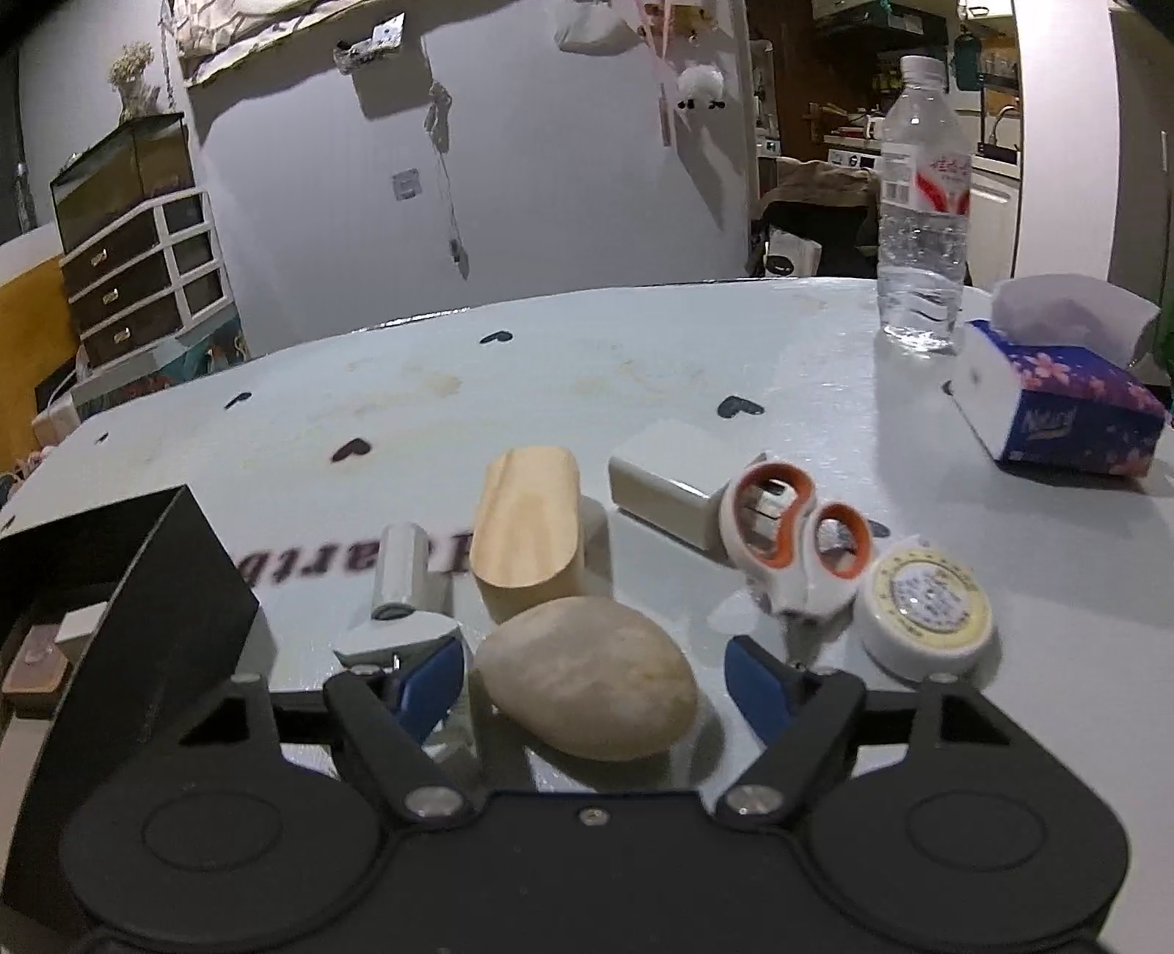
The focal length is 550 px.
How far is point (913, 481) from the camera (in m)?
0.233
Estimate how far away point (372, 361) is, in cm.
43.4
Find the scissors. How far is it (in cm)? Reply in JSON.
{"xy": [772, 518], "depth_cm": 19.6}
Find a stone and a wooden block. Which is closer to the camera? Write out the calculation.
Stone: pixel (580, 671), depth ≈ 14.0 cm
Wooden block: pixel (527, 538), depth ≈ 19.5 cm
Comparison: 14.0 < 19.5
Closer to the camera: stone
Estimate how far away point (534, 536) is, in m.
0.196
